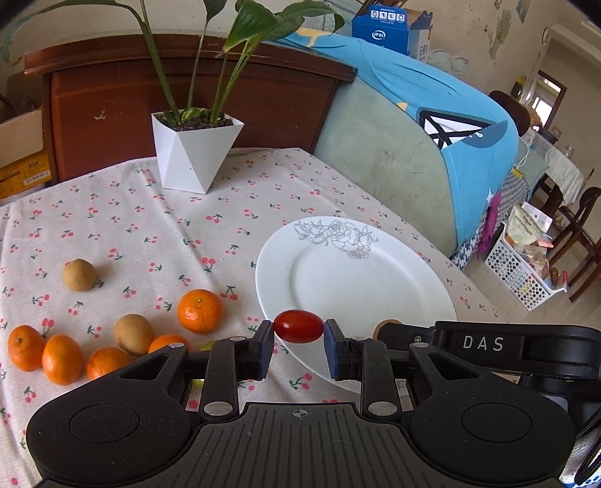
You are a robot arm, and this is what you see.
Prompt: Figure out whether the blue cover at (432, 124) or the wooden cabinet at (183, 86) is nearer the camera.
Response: wooden cabinet

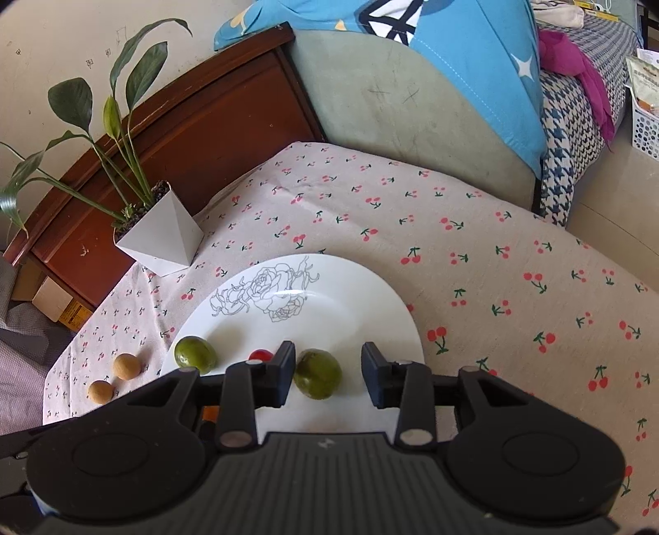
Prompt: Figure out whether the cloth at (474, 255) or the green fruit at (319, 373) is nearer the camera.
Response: green fruit

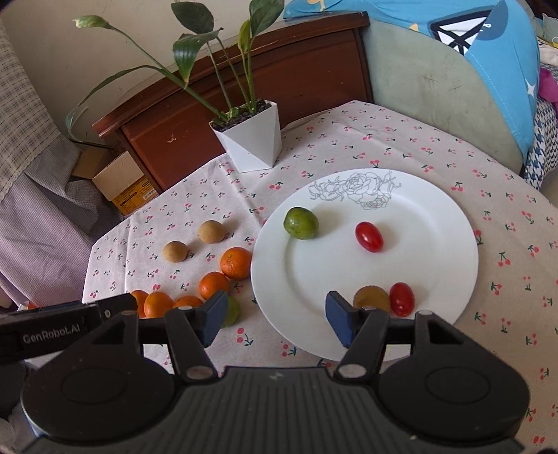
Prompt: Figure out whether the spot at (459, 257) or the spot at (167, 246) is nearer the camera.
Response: spot at (459, 257)

